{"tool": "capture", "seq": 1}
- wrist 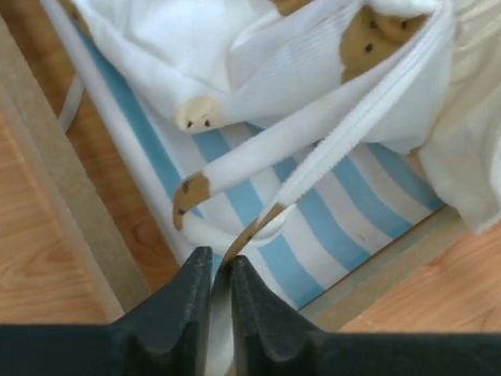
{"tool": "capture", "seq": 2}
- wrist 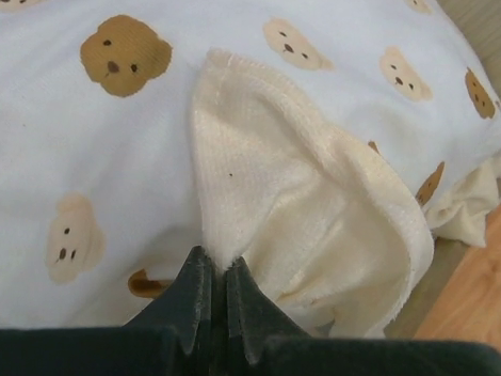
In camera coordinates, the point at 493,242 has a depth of 0.570 m.
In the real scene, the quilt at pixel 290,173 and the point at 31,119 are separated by 0.107 m, point to point.
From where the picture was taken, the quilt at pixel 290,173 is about 0.156 m away.
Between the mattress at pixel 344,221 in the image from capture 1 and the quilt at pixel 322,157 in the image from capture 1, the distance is 0.155 m.
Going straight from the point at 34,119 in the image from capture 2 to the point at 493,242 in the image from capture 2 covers 0.586 m.
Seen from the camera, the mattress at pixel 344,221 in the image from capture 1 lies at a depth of 0.266 m.
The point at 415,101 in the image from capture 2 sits 0.248 m from the camera.
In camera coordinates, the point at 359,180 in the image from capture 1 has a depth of 0.284 m.
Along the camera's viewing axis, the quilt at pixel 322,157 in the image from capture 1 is 0.118 m out.
